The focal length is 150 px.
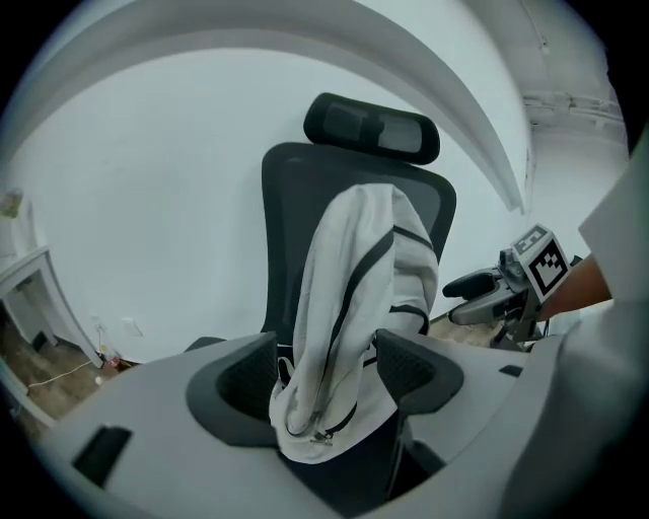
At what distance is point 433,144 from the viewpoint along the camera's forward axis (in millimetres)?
291

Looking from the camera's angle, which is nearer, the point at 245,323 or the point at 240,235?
the point at 240,235

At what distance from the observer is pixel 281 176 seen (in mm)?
329

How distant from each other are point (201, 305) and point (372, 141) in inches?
28.34

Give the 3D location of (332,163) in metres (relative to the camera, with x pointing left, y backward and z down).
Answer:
(-0.017, -0.341, -0.235)

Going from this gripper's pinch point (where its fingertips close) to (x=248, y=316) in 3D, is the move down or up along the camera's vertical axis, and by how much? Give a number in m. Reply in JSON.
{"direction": "down", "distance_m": 0.139}

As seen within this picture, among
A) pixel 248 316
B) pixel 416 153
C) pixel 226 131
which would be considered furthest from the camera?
pixel 248 316

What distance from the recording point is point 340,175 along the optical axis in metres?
0.35

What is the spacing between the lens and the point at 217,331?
0.47m

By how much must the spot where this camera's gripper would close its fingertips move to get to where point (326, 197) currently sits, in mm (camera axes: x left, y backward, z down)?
(6, -252, -206)

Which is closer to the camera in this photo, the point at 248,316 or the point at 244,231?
the point at 244,231

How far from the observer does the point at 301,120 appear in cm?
30.7

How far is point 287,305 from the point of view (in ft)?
1.44

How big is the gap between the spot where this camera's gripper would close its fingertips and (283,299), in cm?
35.6

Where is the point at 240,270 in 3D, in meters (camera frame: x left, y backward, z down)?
(0.245, -0.412, 0.033)

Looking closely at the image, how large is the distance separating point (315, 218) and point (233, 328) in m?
0.47

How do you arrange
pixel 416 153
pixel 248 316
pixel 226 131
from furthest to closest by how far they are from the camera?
pixel 248 316 > pixel 416 153 > pixel 226 131

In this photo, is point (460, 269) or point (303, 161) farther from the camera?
point (460, 269)

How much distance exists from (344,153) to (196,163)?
1.216 ft

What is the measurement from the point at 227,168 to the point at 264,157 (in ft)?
0.31

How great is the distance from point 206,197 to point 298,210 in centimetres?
24.2

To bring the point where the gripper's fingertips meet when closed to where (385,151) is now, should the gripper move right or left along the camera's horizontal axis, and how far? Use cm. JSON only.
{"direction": "right", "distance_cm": 15.4}

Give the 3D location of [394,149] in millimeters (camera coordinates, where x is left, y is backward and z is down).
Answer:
(-188, -339, -295)

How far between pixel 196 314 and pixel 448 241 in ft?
3.15

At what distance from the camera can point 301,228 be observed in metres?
0.38

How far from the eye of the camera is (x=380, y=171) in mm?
359

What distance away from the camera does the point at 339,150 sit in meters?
0.34
